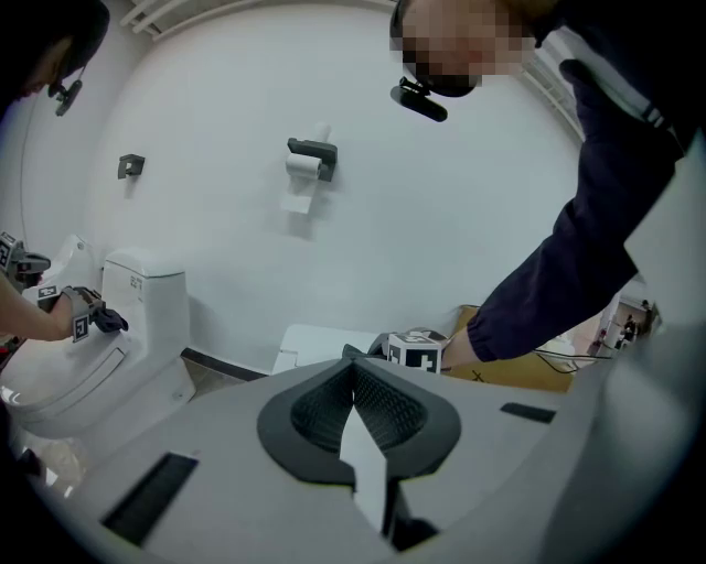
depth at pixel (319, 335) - 50.7 centimetres
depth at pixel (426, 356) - 21.1 centimetres
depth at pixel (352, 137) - 51.6 centimetres
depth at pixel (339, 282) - 64.1 centimetres
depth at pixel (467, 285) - 69.4 centimetres
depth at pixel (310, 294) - 64.3 centimetres
